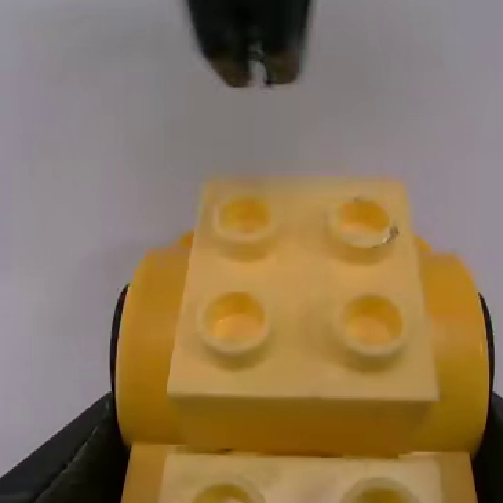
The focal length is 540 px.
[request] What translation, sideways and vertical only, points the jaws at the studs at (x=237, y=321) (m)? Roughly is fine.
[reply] 0.01 to the left, then 0.03 up
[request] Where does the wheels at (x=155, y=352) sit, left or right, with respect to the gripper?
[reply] left
